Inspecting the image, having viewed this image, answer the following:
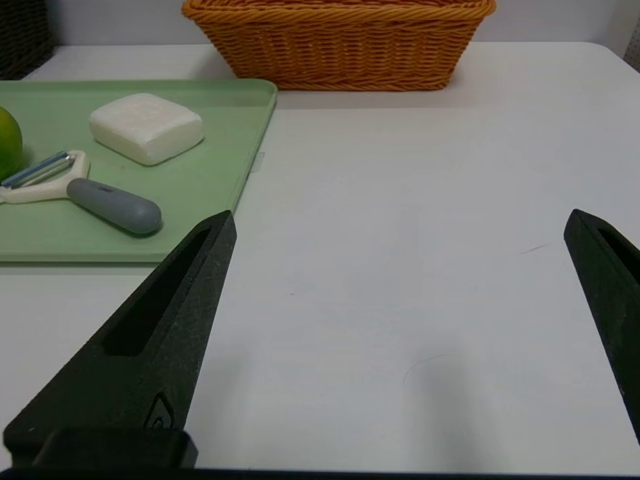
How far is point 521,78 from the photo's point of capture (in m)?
0.456

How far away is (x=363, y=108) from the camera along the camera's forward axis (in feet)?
1.358

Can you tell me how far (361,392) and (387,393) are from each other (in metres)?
0.012

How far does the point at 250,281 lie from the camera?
25.5cm

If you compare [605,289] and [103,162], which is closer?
[605,289]

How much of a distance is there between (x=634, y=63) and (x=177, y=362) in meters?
1.056

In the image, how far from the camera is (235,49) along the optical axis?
0.433m

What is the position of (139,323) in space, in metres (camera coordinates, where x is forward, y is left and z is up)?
(0.086, 0.034, -0.016)

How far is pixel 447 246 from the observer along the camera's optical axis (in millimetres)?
265

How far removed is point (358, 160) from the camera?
13.66 inches

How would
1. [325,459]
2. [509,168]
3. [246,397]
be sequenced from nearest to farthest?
[325,459] → [246,397] → [509,168]

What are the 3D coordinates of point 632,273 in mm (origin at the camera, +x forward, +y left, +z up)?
(89, -69, -8)

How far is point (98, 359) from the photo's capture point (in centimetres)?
7.5

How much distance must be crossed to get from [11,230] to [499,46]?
54.7 centimetres

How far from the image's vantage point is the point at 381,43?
0.404 meters

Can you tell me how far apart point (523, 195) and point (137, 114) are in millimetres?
308

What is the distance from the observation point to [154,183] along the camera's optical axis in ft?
1.097

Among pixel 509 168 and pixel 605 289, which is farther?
pixel 509 168

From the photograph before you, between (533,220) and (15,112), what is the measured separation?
0.472 meters

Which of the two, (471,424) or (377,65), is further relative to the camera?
(377,65)

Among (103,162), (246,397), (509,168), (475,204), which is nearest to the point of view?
(246,397)

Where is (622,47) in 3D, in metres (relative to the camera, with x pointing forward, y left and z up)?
(0.556, -0.417, 0.267)

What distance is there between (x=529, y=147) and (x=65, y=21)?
61.1 centimetres
